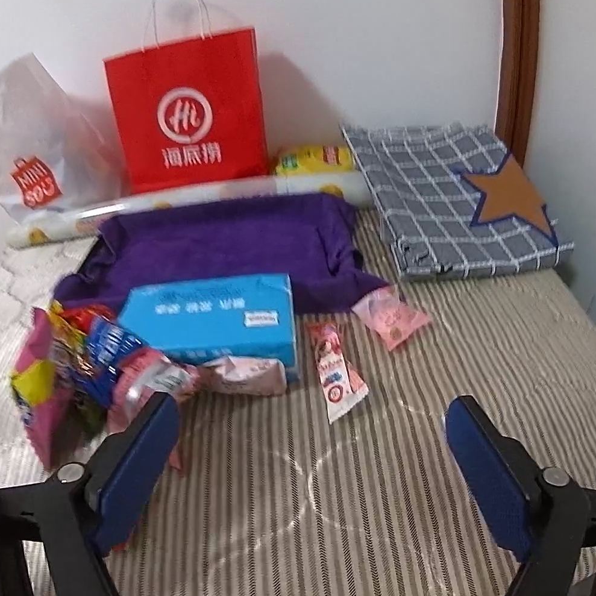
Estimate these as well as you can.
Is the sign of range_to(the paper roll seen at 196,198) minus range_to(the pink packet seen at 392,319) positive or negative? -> positive
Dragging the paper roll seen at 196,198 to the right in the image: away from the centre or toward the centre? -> toward the centre
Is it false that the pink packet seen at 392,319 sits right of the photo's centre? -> no
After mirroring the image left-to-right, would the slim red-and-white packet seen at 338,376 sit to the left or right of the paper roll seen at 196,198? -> left
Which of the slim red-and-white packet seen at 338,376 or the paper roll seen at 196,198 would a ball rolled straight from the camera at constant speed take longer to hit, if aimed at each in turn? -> the paper roll
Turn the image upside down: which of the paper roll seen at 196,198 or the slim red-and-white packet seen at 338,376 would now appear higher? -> the slim red-and-white packet
